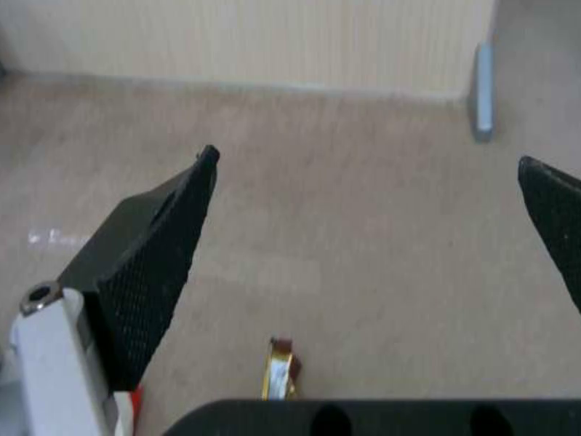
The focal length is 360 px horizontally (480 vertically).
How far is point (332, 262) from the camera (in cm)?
57.0
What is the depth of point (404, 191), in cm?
67.2
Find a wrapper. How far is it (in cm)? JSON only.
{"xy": [281, 376], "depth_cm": 41.7}
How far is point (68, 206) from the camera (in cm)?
64.8
